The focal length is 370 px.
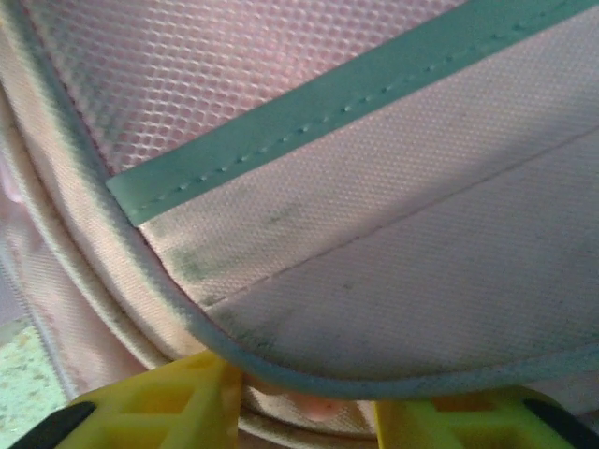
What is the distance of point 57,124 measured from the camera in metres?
0.074

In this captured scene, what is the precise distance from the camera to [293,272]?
75 mm

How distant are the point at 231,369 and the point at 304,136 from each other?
0.175ft

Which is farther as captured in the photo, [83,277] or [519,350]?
[83,277]

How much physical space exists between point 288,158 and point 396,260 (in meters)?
0.029

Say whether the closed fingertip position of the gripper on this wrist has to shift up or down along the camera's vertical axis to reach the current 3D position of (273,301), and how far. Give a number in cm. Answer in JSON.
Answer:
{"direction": "up", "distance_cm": 2.0}

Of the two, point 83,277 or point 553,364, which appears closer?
point 553,364

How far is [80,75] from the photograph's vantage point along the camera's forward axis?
0.072 m

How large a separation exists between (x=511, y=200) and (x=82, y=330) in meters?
0.110

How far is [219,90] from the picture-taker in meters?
0.072

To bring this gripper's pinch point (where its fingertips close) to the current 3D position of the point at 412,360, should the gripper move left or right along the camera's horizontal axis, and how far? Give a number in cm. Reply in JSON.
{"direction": "right", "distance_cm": 2.0}

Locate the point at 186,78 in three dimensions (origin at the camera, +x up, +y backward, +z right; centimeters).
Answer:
(3.0, -7.3, -2.3)

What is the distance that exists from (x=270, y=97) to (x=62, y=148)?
0.148 feet

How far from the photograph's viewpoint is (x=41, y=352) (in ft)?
0.530

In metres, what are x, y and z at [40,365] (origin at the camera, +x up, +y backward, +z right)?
(-0.061, -0.161, -0.115)

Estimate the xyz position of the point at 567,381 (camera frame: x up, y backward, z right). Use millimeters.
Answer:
(-31, -73, 54)

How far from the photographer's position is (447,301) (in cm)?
7.1

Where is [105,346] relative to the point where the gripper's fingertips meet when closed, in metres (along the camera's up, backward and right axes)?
(0.002, -0.006, -0.055)

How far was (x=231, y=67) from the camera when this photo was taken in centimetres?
7.2

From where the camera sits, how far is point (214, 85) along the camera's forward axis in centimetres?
7.2

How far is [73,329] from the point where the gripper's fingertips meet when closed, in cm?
6.5

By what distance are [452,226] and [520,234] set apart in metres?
0.013

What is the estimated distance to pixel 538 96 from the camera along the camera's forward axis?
0.066m

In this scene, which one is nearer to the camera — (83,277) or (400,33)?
(400,33)

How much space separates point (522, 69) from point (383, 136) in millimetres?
27
